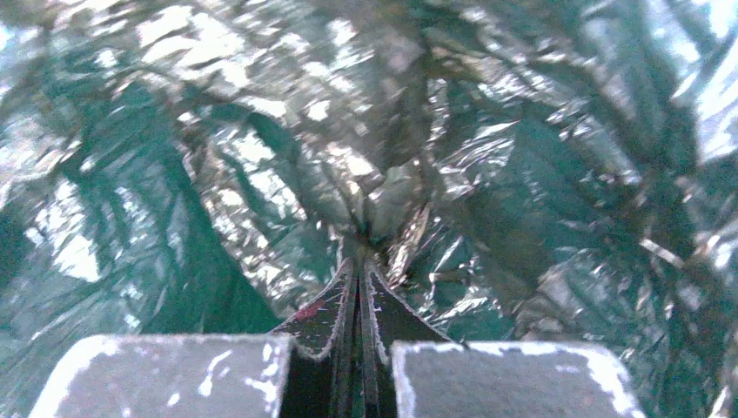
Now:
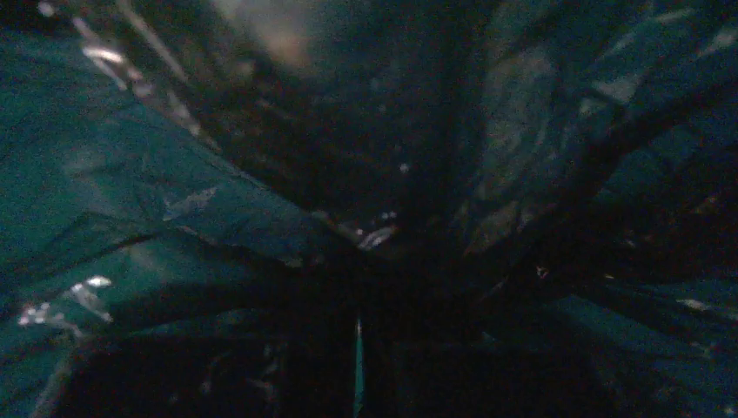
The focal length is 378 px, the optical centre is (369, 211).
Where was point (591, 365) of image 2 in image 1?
on the gripper
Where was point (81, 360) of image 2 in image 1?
on the gripper
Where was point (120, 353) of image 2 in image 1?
on the gripper
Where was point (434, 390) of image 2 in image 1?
on the gripper
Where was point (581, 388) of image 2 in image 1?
on the gripper
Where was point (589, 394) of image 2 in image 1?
on the gripper
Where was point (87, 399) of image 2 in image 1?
on the gripper
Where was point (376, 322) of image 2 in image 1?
on the gripper
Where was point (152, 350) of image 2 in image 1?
on the gripper
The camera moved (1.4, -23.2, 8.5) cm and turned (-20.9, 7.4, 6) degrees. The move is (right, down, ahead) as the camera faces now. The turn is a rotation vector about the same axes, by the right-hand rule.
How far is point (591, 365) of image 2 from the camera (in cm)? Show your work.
Same point in image 1: it moves with the camera, so can't triangulate
Depth by eye ≈ 3.2 cm
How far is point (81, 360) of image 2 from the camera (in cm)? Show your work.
Same point in image 1: it moves with the camera, so can't triangulate
Depth by eye ≈ 3.2 cm
